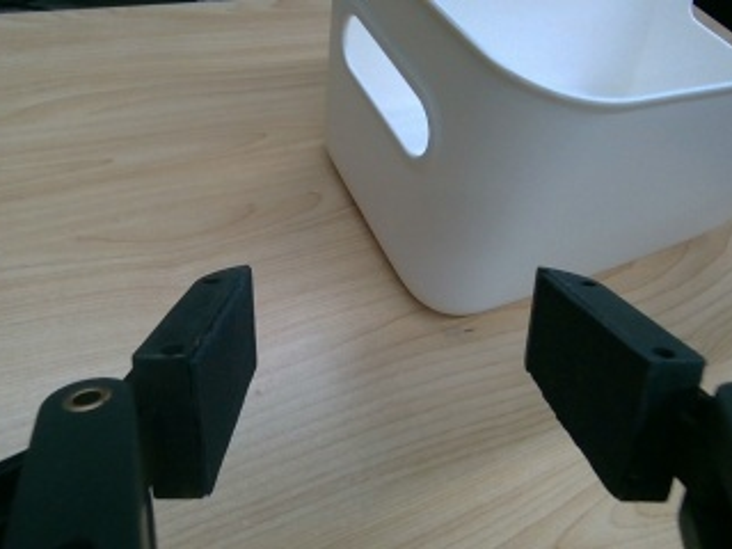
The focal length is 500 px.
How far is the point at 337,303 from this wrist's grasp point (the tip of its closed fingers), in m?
0.157

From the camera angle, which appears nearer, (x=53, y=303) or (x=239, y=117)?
(x=53, y=303)

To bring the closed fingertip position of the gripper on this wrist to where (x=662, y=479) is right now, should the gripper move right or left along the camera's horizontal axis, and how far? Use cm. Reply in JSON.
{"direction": "right", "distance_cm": 3.9}

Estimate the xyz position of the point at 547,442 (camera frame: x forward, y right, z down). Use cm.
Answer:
(24.4, 8.8, 8.2)

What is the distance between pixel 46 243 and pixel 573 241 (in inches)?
10.58

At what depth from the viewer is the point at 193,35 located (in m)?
0.383

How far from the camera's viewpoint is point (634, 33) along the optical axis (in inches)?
14.34

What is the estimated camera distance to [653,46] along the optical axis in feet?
1.183

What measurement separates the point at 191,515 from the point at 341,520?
63mm

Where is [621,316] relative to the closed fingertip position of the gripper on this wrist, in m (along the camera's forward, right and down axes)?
(-0.031, 0.036, 0.000)

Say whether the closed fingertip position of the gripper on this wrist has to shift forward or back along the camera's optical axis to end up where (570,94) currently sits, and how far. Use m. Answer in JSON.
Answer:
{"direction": "forward", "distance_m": 0.037}

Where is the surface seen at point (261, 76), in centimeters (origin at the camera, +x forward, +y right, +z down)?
(36.8, -7.8, -14.9)

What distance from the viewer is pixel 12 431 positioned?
0.204 meters

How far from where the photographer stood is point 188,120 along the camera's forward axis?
328 mm

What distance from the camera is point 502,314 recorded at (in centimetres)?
28.2

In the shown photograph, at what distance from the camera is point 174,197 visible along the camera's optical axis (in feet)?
0.947

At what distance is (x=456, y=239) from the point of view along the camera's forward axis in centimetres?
21.6

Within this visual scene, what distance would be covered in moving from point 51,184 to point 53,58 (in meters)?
0.126

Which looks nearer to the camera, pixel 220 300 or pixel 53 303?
pixel 220 300

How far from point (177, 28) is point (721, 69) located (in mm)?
389

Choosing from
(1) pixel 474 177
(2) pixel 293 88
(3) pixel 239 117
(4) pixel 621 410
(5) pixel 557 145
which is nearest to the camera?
(4) pixel 621 410

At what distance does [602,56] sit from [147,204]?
345 mm

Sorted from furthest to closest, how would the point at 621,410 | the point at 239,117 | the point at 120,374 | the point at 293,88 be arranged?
the point at 293,88
the point at 239,117
the point at 120,374
the point at 621,410

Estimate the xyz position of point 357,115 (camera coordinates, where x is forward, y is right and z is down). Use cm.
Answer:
(25.3, -0.4, -8.1)

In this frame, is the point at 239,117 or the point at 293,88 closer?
the point at 239,117

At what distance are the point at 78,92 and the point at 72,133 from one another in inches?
1.66

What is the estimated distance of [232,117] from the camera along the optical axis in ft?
1.103
